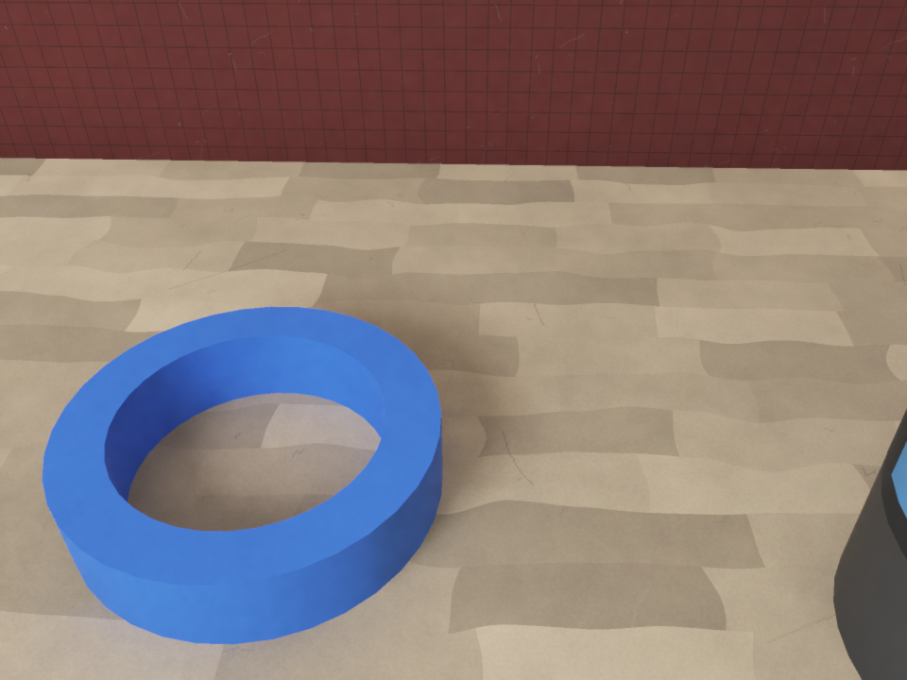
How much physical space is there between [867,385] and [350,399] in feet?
0.556

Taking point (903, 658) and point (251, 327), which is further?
point (251, 327)

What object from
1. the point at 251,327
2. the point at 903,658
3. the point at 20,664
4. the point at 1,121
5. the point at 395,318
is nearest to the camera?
the point at 903,658

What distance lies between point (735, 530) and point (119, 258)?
255 millimetres

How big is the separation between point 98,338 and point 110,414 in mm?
75

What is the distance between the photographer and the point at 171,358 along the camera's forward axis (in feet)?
0.833

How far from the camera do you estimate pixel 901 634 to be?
180mm

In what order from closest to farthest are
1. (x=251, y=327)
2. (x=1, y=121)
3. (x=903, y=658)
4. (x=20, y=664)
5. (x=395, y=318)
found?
(x=903, y=658), (x=20, y=664), (x=251, y=327), (x=395, y=318), (x=1, y=121)

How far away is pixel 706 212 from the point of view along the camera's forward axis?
0.366 metres

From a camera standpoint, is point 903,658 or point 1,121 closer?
point 903,658

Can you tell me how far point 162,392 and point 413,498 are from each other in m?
0.091

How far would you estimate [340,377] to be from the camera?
0.866 feet

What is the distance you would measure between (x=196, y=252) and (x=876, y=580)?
26.9cm

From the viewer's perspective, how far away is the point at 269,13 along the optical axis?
62.5cm

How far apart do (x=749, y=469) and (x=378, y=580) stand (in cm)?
11.4

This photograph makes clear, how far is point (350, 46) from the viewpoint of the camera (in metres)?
0.638

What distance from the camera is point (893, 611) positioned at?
7.16 inches

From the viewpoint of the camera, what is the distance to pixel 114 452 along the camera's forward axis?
234 mm

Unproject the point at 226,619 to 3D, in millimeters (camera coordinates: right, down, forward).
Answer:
(-54, 66, 199)

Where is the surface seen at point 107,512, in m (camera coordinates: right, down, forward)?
(-0.085, 0.043, 0.208)

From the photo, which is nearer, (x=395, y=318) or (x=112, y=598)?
(x=112, y=598)

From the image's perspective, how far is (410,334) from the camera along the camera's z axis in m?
0.300

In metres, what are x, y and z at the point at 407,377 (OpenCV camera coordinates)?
(-0.013, 0.011, 0.246)
